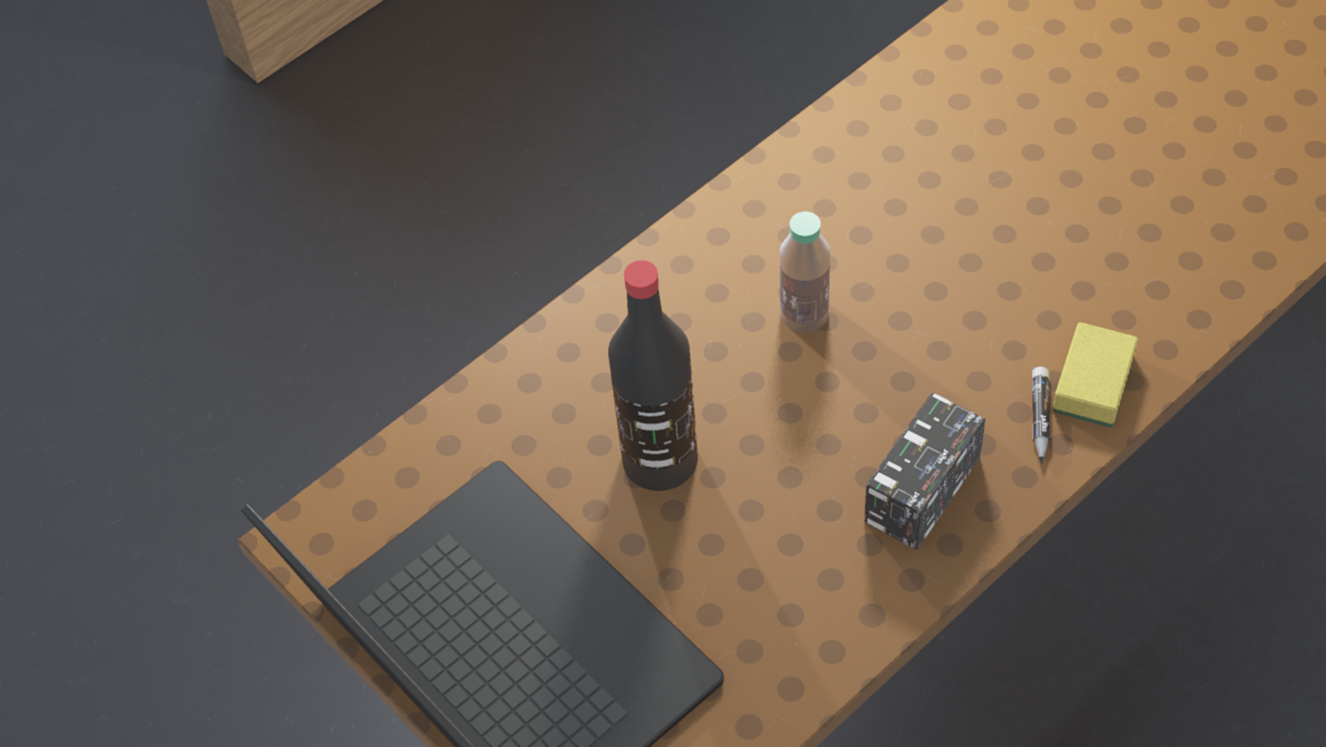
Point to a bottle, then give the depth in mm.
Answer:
(653, 388), 1821 mm

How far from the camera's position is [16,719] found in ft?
8.707

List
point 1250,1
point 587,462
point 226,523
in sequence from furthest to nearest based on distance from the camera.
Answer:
point 226,523 > point 1250,1 > point 587,462

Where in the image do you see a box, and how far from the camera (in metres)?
(923, 470), 1.882 metres

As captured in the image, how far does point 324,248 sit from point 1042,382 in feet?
4.714

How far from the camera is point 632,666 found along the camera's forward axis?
72.64 inches

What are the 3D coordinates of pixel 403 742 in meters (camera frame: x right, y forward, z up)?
(-0.339, 2.604, -0.483)

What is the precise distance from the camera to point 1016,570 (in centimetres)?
270.1

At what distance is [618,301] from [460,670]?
45.7cm

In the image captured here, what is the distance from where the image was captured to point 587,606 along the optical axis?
1.884 m

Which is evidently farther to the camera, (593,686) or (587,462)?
(587,462)

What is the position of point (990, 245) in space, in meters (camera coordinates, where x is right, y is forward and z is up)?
(0.349, 2.122, 0.137)

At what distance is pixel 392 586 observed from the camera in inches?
75.13

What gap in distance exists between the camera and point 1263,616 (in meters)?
2.640

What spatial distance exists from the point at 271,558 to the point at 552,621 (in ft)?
0.961

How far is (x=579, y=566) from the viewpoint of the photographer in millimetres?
1910

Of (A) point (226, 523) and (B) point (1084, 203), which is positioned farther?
(A) point (226, 523)

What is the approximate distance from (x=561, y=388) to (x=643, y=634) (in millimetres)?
305

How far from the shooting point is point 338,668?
267.1 cm
